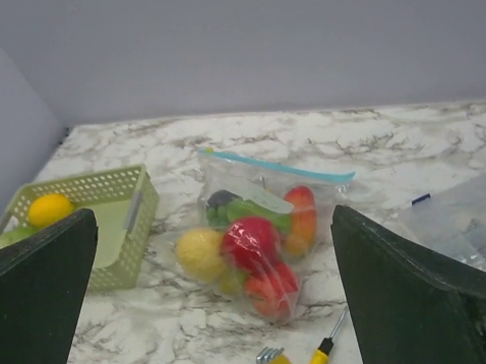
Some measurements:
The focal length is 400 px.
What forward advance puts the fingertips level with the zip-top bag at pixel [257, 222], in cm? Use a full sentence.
The zip-top bag at pixel [257, 222] lies ahead of the gripper tips, along the gripper axis, by 19.4 cm.
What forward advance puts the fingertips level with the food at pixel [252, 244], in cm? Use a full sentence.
The food at pixel [252, 244] lies ahead of the gripper tips, along the gripper axis, by 16.2 cm.
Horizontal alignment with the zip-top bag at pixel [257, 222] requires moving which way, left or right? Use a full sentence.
The side of the gripper that the zip-top bag at pixel [257, 222] is on is the right.
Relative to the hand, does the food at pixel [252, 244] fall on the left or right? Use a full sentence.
The lateral correction needed for the food at pixel [252, 244] is to the right.
